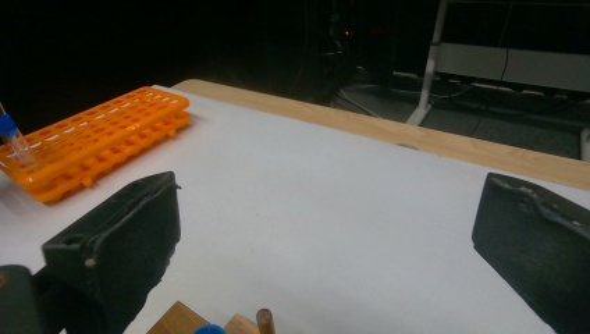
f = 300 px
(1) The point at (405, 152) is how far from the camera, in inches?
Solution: Estimated at 16.2 inches.
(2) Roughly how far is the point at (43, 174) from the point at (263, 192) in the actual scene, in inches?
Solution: I get 10.1 inches.
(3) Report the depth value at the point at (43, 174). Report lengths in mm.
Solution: Depth: 348 millimetres.
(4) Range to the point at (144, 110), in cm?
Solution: Roughly 46.6 centimetres.
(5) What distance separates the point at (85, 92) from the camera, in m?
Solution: The camera is 1.019 metres from the point at (85, 92).
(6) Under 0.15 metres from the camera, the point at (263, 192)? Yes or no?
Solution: No.
